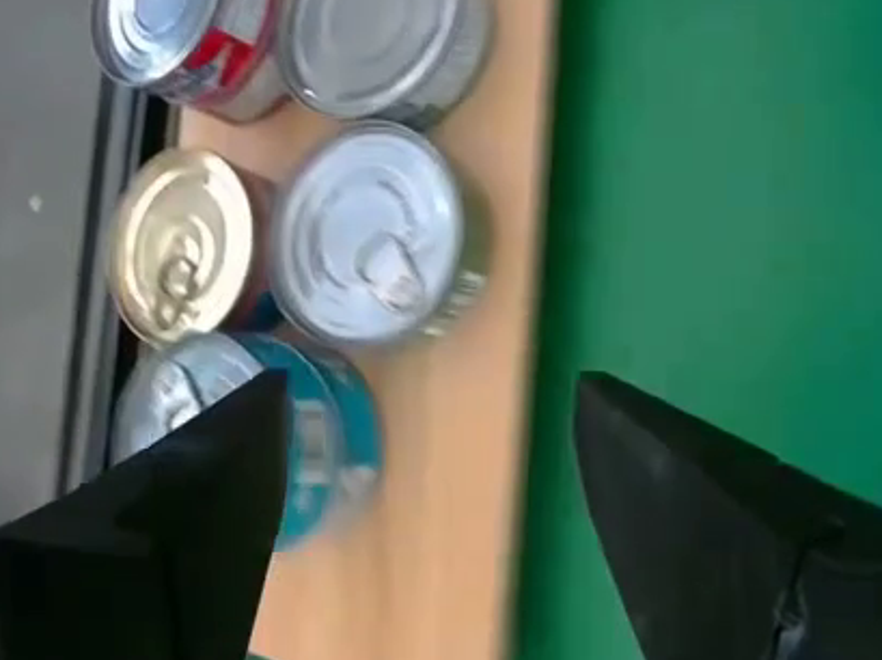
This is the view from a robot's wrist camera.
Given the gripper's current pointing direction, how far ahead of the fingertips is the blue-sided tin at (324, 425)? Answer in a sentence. The axial distance from the jaws to the blue-sided tin at (324, 425) is 12.3cm.
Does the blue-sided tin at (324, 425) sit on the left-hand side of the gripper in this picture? Yes
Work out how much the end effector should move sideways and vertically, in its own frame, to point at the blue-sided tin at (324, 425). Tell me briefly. It's 2.4cm left and 7.6cm down in the gripper's frame.
